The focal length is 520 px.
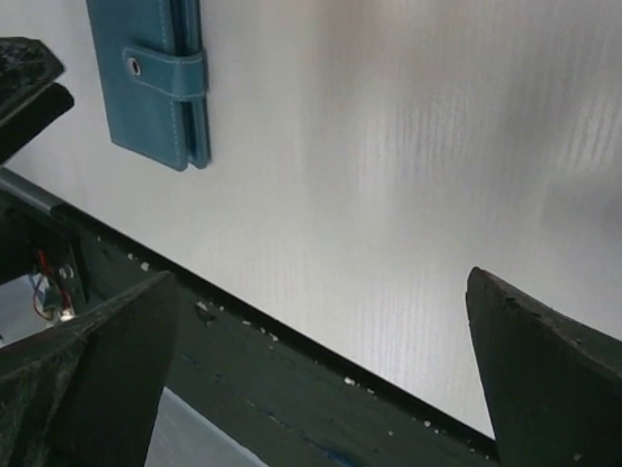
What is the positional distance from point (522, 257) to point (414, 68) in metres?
0.077

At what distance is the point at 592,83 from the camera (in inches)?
5.54

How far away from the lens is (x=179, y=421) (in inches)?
17.47

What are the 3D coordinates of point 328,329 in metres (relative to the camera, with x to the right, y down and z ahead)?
(0.009, 0.049, 0.267)

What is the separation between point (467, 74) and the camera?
0.539 feet

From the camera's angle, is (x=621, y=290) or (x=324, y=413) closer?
(x=621, y=290)

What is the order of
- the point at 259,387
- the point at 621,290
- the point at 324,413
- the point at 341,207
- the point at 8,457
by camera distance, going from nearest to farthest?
the point at 8,457 → the point at 621,290 → the point at 341,207 → the point at 324,413 → the point at 259,387

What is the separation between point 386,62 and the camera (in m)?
0.183

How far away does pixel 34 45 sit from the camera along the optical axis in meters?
0.175

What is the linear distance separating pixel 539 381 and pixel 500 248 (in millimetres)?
91

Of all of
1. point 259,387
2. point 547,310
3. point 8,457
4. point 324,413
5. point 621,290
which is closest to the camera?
point 8,457

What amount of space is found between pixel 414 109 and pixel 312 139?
0.053 metres

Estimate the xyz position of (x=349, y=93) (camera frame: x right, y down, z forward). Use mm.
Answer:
(15, -55, 199)

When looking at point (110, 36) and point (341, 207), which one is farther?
point (110, 36)

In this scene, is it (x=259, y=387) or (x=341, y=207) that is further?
(x=259, y=387)

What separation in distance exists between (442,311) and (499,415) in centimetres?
9.2

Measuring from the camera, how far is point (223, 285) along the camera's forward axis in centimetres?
31.9

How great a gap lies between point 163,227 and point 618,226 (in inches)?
10.59

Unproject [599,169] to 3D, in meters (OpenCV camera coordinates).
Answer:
(0.087, -0.019, 0.149)

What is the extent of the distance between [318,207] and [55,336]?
151 mm

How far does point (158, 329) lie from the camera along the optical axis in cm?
13.1

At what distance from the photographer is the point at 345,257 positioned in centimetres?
23.8

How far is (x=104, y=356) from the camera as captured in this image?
10.0 centimetres
